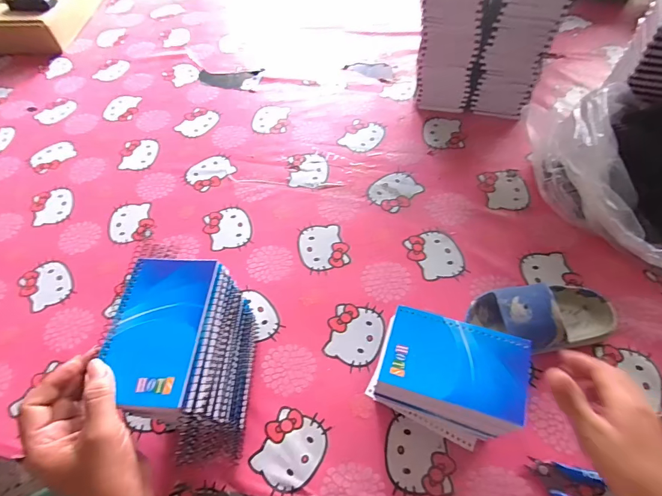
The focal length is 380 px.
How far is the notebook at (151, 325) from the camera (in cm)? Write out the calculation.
Edges: (172, 259), (132, 409)
Physical size across the line of sight ≈ 13.6 cm
Size in pixels = √((172 - 132)² + (409 - 259)²) = 155 px
Depth = focal length · physical size / size in pixels = 380 · 13.6 / 155 = 33.3 cm
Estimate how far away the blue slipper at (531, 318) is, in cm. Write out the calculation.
Edges: (465, 318), (616, 318)
Physical size across the line of sight ≈ 18.2 cm
Size in pixels = 616 - 465 = 151 px
Depth = focal length · physical size / size in pixels = 380 · 18.2 / 151 = 45.8 cm
